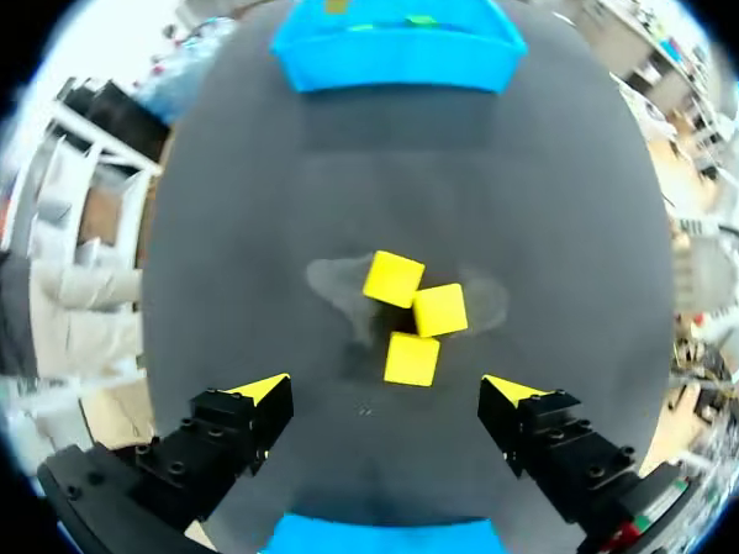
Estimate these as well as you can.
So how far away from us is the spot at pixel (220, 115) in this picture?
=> Close to 23.2 centimetres.
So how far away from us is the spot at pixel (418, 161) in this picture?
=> Close to 20.3 centimetres.
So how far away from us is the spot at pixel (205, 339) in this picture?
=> Close to 20.3 centimetres.
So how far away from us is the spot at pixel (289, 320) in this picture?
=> Close to 19.8 centimetres.
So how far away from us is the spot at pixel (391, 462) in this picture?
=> Close to 17.8 centimetres.
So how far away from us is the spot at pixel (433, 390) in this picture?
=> Close to 18.3 centimetres.
